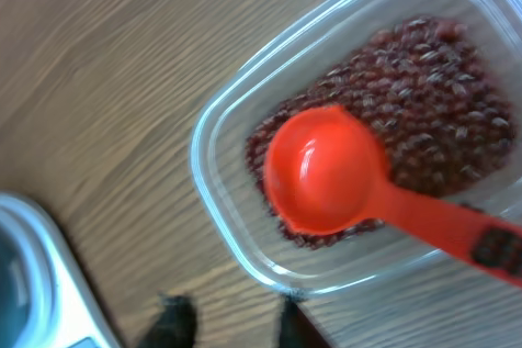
**How far forward is the scoop seen at (330, 190), measured from the fingertips along where the gripper points?**
9.8 centimetres.

**The scoop seen at (330, 190) is on the left or the right of the end effector?**
Right.

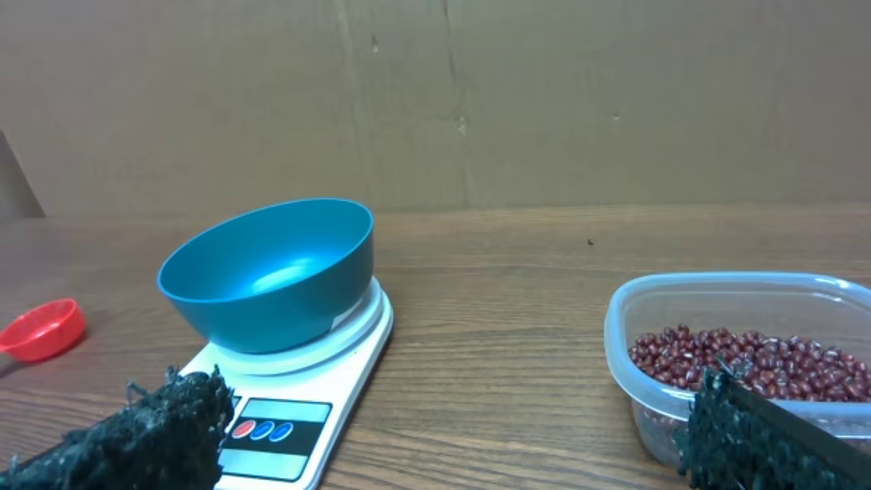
**How far forward is the white scale seen at (298, 386), measured from the fingertips along where the gripper points?**
18.9 centimetres.

**The white scale seen at (298, 386) is on the left or the right of the end effector?**
Left.

